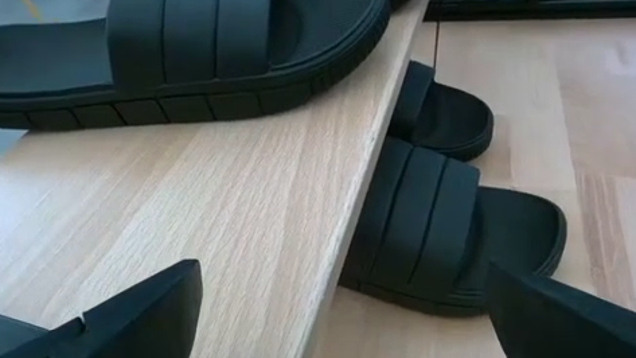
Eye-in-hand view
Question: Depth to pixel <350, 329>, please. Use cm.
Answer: ~26.4 cm

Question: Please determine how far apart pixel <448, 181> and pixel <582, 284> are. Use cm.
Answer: ~10.1 cm

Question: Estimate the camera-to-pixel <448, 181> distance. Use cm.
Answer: ~27.7 cm

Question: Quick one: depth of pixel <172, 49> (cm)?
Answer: ~19.8 cm

